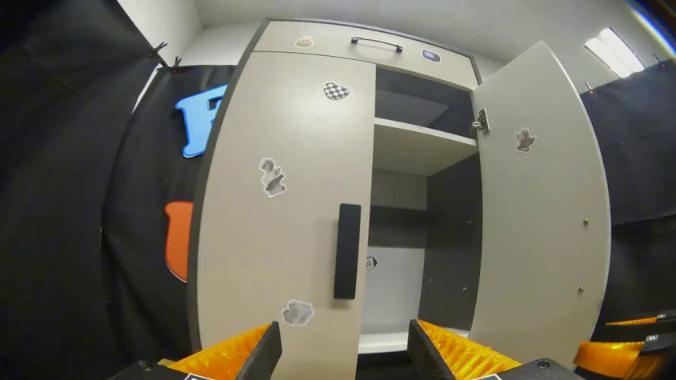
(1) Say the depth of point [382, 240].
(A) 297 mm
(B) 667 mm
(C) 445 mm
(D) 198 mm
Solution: B
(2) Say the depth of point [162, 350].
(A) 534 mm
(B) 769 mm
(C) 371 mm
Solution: A
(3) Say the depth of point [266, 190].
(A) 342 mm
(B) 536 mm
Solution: A
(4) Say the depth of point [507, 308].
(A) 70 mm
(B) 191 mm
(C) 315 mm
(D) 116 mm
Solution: C
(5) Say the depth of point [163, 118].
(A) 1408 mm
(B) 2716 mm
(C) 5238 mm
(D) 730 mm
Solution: D
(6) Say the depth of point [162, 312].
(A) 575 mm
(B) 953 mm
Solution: A
